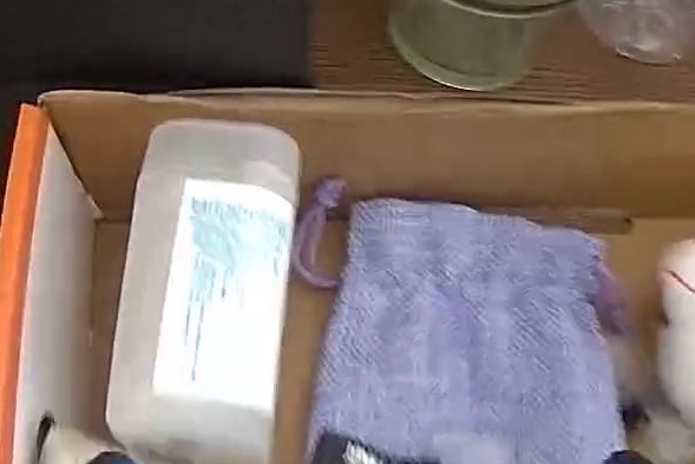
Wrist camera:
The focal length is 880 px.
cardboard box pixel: (494, 149)
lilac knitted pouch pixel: (459, 439)
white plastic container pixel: (205, 308)
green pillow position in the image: can't see any green pillow
